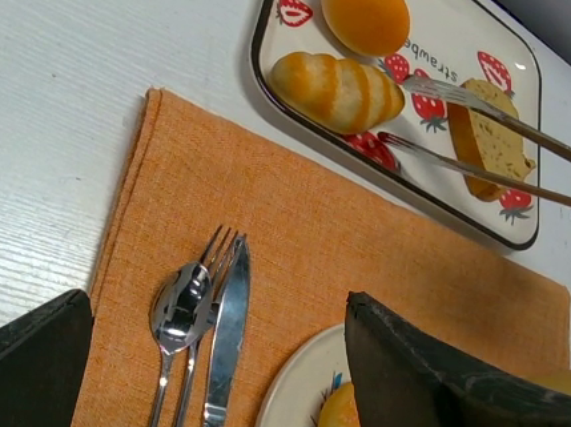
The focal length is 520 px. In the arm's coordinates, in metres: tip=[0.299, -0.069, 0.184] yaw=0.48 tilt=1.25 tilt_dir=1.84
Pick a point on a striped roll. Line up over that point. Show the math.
Striped roll: pixel (336, 91)
Going straight down, the gripper lands at: (66, 352)
Offset right in the picture ≈ 0.166 m
Offset up in the picture ≈ 0.196 m
Picture right, in the arm's axes = (cos(yaw), sin(yaw)) = (cos(0.48), sin(0.48)) = (0.887, 0.462)
Picture up, in the arm's axes = (-sin(yaw), cos(yaw)) = (-0.462, 0.887)
Move = offset right × picture right + offset up × picture up = 0.166 × (0.887, 0.462) + 0.196 × (-0.462, 0.887) = (0.057, 0.251) m
Goal = tip + move = (0.299, -0.069) + (0.057, 0.251) = (0.356, 0.182) m
Distance to move = √(0.057² + 0.251²) = 0.257 m
Already lined up (within 0.02 m)? 0.257 ≥ 0.02, so no
